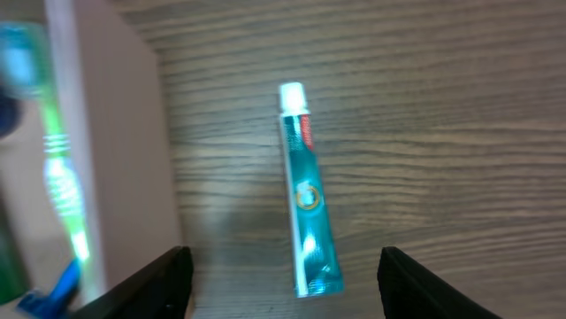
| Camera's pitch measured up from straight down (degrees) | 6 |
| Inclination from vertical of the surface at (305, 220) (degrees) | 78 |
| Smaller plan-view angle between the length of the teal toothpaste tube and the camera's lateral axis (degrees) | 84 |
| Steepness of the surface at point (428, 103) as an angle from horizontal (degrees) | 0 |
